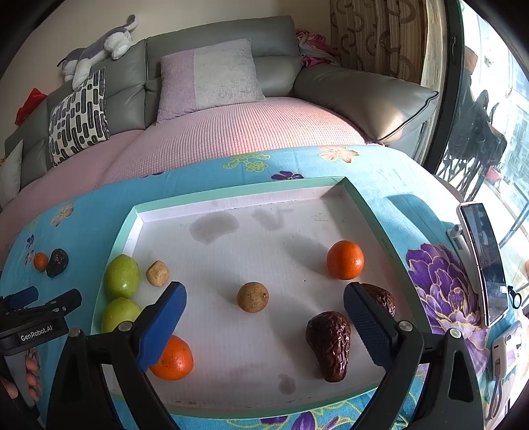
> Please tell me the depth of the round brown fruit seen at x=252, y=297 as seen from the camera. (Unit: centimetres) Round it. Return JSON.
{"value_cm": 15}
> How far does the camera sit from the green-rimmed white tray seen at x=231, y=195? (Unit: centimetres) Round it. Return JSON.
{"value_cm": 24}
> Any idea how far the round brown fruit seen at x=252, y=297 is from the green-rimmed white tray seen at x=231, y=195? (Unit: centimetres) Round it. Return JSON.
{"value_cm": 14}
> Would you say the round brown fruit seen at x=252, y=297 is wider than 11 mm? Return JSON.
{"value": true}
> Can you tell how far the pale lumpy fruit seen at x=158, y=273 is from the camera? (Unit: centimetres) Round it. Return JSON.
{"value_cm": 17}
